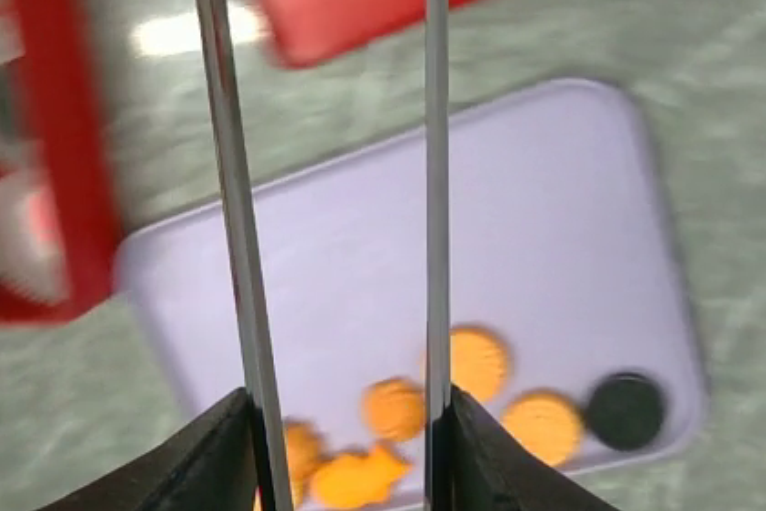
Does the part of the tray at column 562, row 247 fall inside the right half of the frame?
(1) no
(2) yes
2
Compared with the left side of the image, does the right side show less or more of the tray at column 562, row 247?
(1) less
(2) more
2
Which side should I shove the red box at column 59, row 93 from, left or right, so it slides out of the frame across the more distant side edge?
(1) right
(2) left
2
